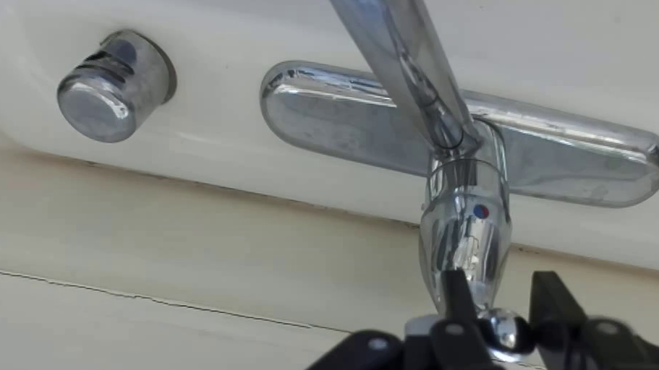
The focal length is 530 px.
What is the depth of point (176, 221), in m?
0.387
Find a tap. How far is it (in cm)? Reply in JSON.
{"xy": [470, 223], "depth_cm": 25.0}
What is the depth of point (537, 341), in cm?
16.0
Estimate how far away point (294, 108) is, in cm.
32.9
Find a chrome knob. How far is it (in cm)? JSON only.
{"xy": [112, 86], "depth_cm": 28.3}
